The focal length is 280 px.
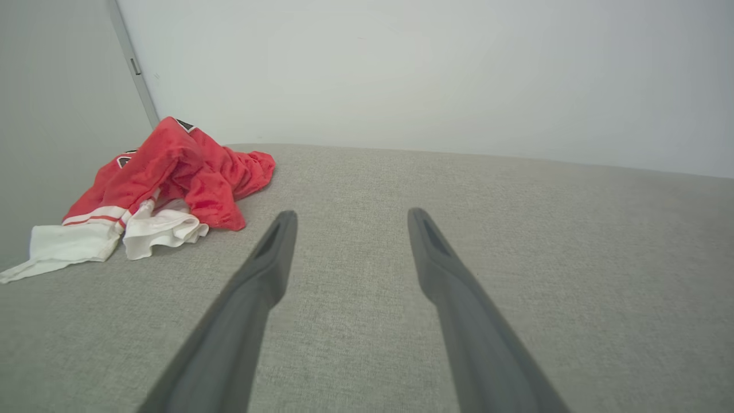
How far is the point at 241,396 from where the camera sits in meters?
0.061

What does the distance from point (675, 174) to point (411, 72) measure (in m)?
0.500

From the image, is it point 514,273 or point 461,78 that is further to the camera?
point 461,78

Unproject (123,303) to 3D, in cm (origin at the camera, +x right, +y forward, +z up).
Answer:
(-19.9, 22.2, -8.6)

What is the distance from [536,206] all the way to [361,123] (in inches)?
17.55

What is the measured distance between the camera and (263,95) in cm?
67.3

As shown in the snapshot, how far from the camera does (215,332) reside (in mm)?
61

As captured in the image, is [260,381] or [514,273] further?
[514,273]

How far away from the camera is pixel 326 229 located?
0.292 m

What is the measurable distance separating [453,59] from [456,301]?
0.616m

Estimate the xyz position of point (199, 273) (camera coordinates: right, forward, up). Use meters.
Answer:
(-0.147, 0.247, -0.067)

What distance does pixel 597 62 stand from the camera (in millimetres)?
539

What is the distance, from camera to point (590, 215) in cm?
31.6

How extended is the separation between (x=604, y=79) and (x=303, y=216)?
0.664m

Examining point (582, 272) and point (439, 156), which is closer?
point (582, 272)

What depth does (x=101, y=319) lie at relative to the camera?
0.693 feet

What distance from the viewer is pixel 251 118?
2.324ft
